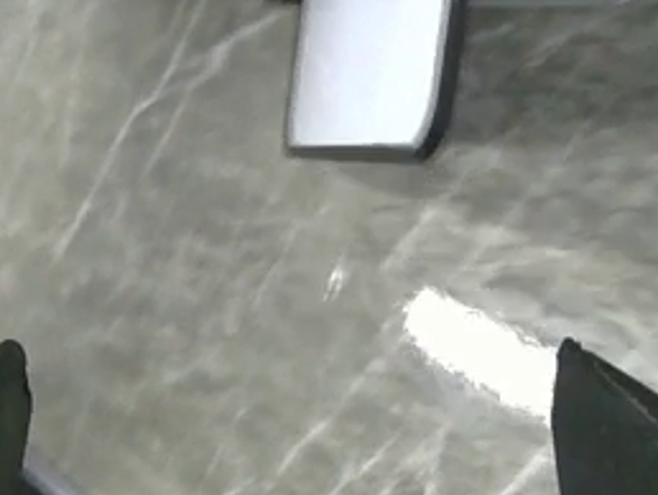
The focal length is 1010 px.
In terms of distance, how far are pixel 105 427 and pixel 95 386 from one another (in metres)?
0.024

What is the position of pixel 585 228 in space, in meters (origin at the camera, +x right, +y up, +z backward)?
(0.100, 0.008, -0.394)

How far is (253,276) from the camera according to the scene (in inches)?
19.59

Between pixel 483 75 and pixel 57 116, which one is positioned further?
pixel 57 116

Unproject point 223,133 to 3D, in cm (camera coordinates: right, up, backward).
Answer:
(-5.4, 5.8, -51.1)

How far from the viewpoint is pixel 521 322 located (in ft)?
1.344

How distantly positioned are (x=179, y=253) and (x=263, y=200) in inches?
2.52

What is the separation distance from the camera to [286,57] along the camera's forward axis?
489 mm

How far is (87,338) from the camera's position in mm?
573

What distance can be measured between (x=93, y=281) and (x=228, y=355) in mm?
111

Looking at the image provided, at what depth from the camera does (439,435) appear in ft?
1.418

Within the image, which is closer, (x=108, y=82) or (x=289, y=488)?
(x=289, y=488)

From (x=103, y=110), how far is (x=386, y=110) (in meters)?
0.313

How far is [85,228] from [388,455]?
0.765ft

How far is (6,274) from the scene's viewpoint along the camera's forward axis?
2.035 ft

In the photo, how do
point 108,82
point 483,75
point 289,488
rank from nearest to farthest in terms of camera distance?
1. point 483,75
2. point 289,488
3. point 108,82

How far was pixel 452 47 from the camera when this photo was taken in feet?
0.838

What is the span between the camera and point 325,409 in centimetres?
46.9

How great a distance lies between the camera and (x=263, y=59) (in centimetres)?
49.6

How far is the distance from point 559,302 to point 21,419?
0.941 ft

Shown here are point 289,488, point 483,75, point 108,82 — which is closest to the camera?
point 483,75

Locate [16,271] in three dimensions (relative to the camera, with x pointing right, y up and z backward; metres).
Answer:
(-0.192, -0.015, -0.613)
